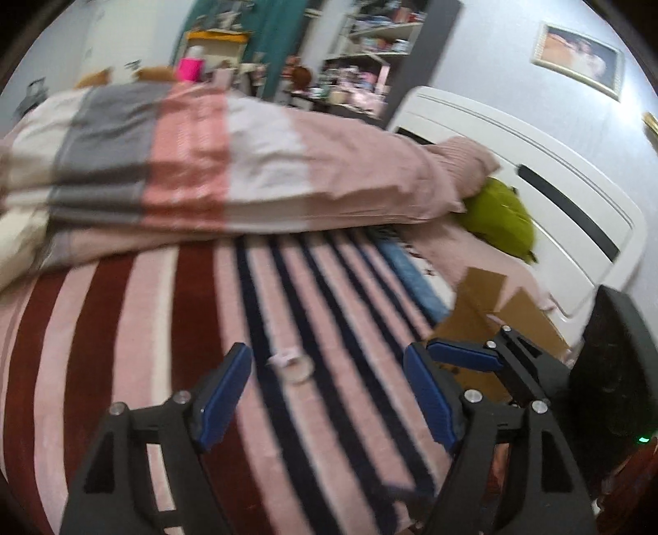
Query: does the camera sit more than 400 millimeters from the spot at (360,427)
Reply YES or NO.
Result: NO.
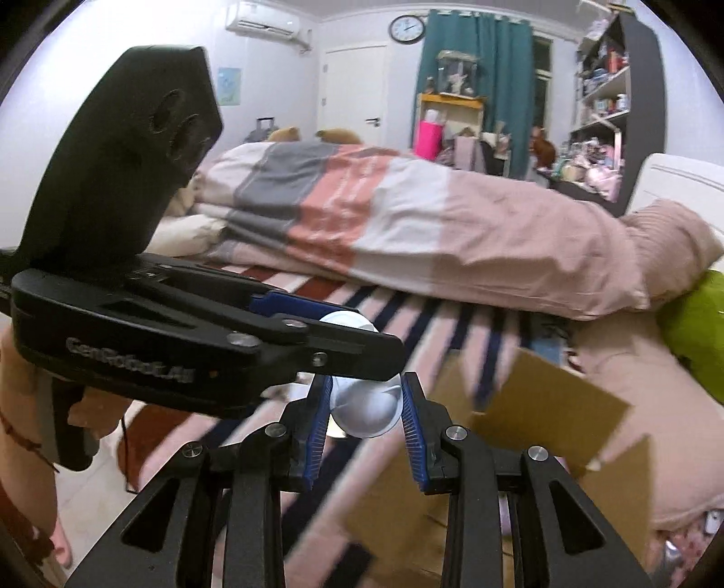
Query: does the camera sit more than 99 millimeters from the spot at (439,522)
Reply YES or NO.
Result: YES.
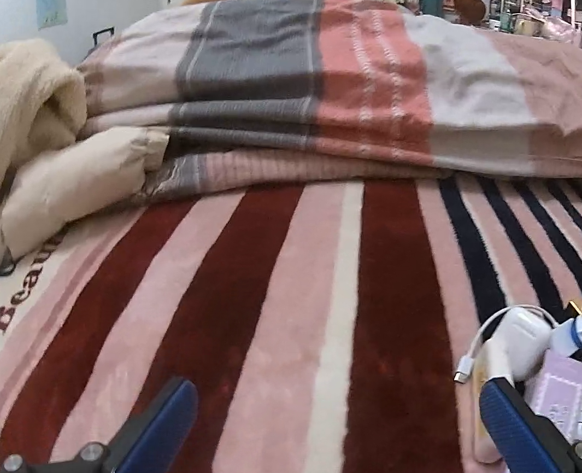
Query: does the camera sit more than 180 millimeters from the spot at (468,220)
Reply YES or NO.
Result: YES.
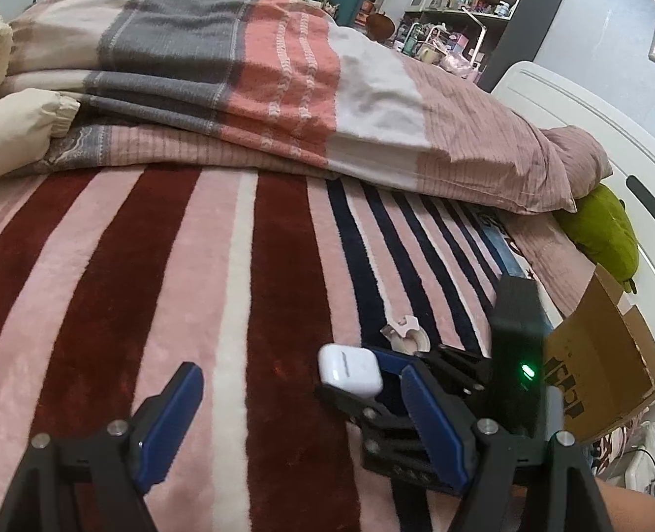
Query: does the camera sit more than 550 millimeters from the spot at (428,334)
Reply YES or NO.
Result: NO.
